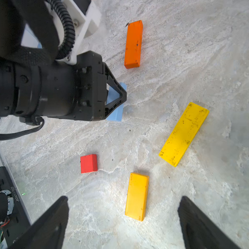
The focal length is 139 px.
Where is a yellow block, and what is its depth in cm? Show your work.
Pixel: (184, 133)
Edge pixels: (166, 161), (200, 106)
Span in pixels = √((200 - 166)² + (161 - 106)²) = 65 px
Real span ≈ 9.0 cm
Depth = focal length · real span / span in pixels = 139 · 9.0 / 65 = 19.2 cm
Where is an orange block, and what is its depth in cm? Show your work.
Pixel: (133, 44)
Edge pixels: (131, 67), (135, 21)
Span in pixels = √((135 - 131)² + (67 - 21)²) = 46 px
Real span ≈ 9.2 cm
Depth = focal length · real span / span in pixels = 139 · 9.2 / 46 = 27.8 cm
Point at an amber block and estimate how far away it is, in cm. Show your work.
Pixel: (136, 196)
Edge pixels: (127, 195), (147, 197)
Span in pixels = √((147 - 127)² + (197 - 195)²) = 20 px
Real span ≈ 3.1 cm
Depth = focal length · real span / span in pixels = 139 · 3.1 / 20 = 21.5 cm
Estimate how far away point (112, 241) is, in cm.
23.0
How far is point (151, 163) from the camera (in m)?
0.230
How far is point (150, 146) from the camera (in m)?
0.236
